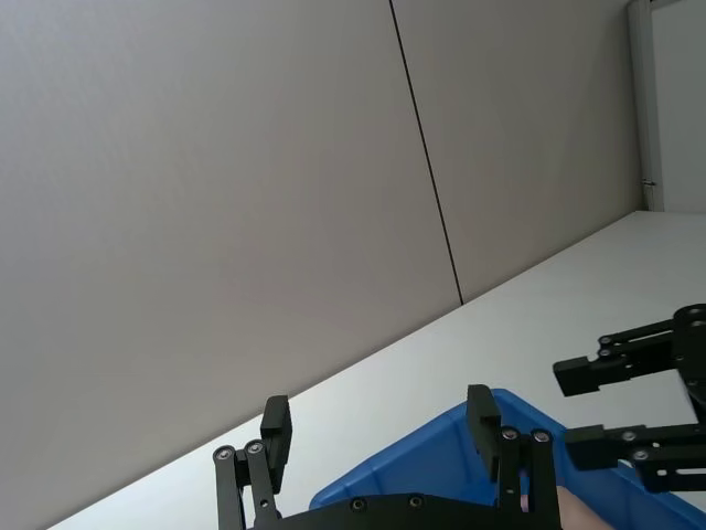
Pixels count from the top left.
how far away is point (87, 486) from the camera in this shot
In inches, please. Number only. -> 17.8
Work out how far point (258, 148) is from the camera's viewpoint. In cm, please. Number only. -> 48.8
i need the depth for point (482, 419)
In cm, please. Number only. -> 15.2
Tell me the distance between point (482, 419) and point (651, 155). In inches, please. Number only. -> 31.7
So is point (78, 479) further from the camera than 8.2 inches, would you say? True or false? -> True.
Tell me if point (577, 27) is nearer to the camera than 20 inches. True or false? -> False.
